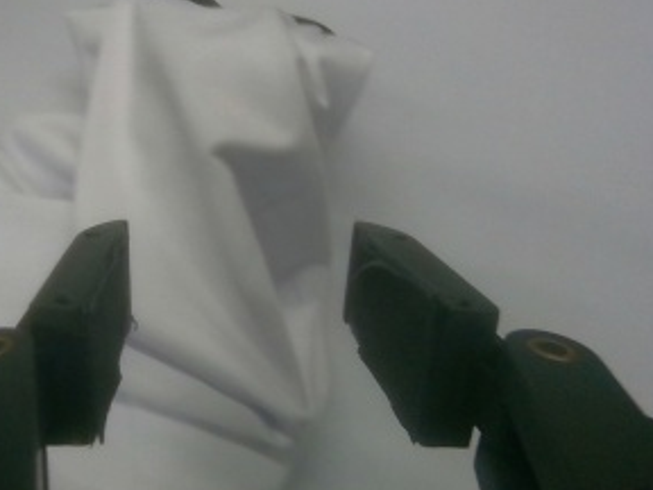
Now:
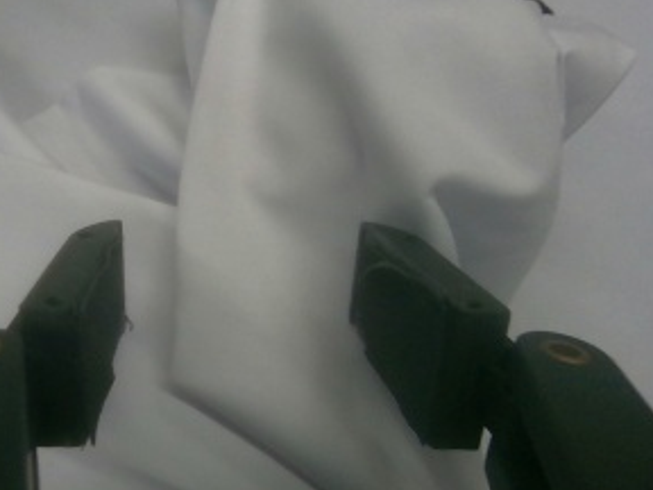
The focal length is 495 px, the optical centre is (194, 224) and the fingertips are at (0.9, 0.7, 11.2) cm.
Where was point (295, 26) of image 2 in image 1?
[149, 68]
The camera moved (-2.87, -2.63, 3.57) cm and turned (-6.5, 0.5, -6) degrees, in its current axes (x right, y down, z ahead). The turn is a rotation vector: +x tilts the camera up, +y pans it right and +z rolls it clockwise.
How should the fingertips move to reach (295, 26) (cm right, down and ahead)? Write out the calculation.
Match in image 1: (149, 68)
Lens distortion: small
Without the rotation = (149, 68) rotated by (6.5, -0.5, 6) degrees = (163, -1)
Shift in x = 163 - 295 = -132 px
Pixels from centre = 163 - 194 = -31 px
Depth = (focal length * move right - pixels from centre * move ahead) / shift = (495 * (-2.87) - (-31) * 3.57) / (-132) = (-1420.65 - (-110.67)) / (-132) = -1309.98 / (-132) = 9.9 cm
Right of the camera = (x - centre x) * depth / focal length = (295 - 194) * 9.9 / 495 = 2.0 cm
Down from the camera = (y - centre y) * depth / focal length = (26 - 224) * 9.9 / 495 = -4.0 cm
From the fingertips = (right, down, depth) - fingertips = (2.0, -4.0, 9.9) - (0.9, 0.7, 11.2) = (1.1, -4.7, -1.3) cm
Between the fingers? no
